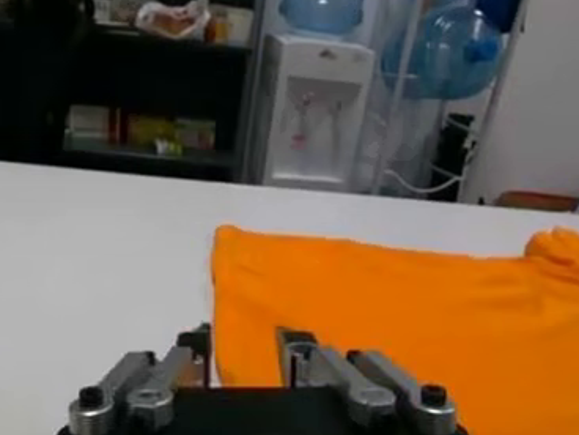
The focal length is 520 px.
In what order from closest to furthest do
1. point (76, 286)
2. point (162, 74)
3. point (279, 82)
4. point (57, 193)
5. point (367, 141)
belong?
point (76, 286) → point (57, 193) → point (279, 82) → point (162, 74) → point (367, 141)

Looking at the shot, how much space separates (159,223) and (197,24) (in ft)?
3.931

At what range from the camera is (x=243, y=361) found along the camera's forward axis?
0.311m

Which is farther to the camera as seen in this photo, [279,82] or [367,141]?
[367,141]

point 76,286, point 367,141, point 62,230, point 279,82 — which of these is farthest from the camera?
point 367,141

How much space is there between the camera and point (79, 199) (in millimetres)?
486

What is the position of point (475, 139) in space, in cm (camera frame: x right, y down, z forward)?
(63.9, -27.2, 190.3)

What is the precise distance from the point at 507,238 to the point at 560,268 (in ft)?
0.266

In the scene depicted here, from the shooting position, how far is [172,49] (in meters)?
1.764

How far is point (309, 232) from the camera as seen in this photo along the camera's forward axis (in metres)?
0.510

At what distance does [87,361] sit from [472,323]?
0.275m

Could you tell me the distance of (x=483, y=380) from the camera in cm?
34.2

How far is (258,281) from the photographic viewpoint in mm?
401

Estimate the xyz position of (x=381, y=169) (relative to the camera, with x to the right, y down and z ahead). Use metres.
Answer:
(0.322, -0.173, 1.926)

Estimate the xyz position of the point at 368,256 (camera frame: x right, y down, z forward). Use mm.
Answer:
(68, 34, 471)

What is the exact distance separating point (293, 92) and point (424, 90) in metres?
0.422

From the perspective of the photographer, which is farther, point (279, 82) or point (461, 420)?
point (279, 82)

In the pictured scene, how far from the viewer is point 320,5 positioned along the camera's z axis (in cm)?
160.2

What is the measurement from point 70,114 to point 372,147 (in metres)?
1.166

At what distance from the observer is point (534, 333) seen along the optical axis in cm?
40.5

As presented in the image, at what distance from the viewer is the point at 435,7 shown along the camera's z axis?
167.7cm

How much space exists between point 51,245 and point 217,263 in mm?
138

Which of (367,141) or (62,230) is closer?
(62,230)
